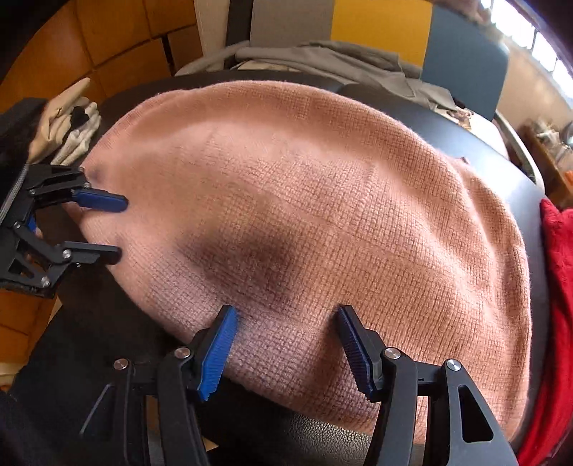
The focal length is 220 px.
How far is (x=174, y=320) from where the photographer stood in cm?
12.5

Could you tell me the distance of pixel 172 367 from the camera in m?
0.07

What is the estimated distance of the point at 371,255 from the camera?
0.14 meters

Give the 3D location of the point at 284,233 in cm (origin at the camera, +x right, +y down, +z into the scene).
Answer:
(-0.1, -1.1, 14.2)

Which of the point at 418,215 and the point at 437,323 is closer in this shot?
the point at 437,323

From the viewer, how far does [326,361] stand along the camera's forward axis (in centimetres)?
11.3

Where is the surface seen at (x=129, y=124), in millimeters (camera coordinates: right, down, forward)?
(-223, -178, 214)

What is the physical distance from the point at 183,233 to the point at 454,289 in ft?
0.67

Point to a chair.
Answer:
(376, 21)

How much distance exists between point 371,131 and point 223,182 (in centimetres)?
14.0

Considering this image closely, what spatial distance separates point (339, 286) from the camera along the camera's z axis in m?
0.13

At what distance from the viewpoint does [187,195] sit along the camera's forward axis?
6.31 inches

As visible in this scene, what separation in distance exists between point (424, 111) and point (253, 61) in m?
0.70

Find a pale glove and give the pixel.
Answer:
(68, 118)

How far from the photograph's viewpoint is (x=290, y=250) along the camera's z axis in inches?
5.47

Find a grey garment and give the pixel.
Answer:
(340, 53)

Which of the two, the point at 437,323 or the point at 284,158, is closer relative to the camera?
the point at 437,323

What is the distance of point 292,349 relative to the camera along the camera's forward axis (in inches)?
4.66

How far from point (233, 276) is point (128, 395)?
0.320ft
